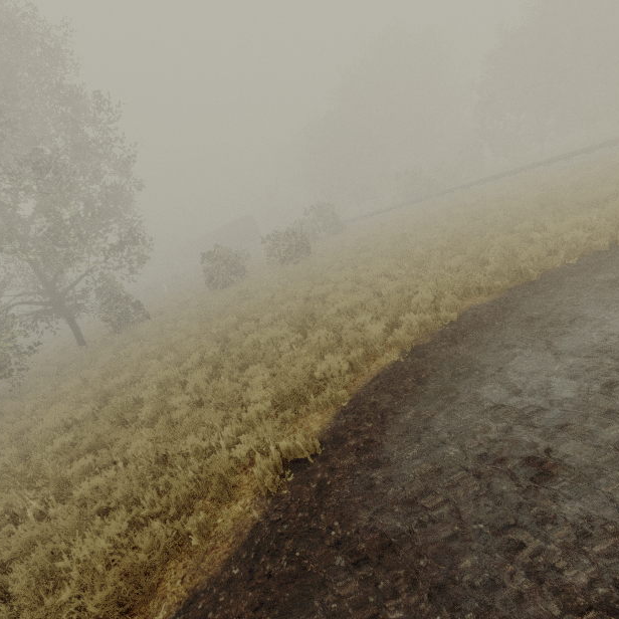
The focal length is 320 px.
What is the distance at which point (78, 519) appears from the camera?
15.6ft

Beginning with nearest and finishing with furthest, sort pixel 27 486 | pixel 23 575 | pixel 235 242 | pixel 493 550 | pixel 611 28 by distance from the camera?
pixel 493 550, pixel 23 575, pixel 27 486, pixel 611 28, pixel 235 242

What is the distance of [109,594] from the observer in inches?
126

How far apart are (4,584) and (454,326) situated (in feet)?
26.7

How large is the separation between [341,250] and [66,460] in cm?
1591

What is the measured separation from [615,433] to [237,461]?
4.86 m

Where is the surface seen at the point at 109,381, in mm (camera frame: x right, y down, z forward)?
(-5942, 2126, 9506)

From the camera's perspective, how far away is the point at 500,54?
26.3 metres

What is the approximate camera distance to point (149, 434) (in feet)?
20.3

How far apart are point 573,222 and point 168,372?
1157cm

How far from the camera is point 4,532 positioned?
5505 millimetres

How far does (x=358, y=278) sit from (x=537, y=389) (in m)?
8.26

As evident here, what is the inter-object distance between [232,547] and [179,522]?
0.81m

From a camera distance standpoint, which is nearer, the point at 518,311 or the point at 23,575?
the point at 23,575

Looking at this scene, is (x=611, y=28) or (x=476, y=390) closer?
(x=476, y=390)

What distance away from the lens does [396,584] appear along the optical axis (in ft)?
9.42

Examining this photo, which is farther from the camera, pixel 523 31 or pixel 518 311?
pixel 523 31

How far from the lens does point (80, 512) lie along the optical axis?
4850 mm

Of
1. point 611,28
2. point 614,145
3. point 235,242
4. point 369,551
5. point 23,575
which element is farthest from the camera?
point 235,242

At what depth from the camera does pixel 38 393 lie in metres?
12.1

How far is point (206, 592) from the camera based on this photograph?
337 centimetres
